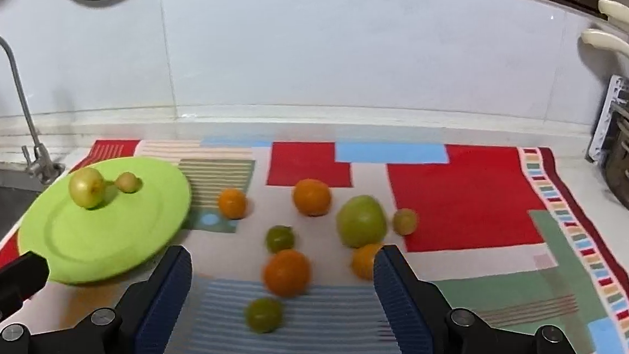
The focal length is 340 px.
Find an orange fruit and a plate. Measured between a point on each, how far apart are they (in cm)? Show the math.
Orange fruit: pixel (288, 269), depth ≈ 25.4 cm
Plate: pixel (85, 245), depth ≈ 31.0 cm
Offset in the image plane ≈ 21.7 cm
Depth offset = 31.0 − 25.4 = 5.6 cm
Total distance = √(offset in the image plane² + depth offset²) = √(21.7² + 5.6²) = 22.4 cm
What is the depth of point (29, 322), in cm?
21.9
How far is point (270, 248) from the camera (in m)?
0.304
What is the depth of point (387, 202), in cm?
37.1
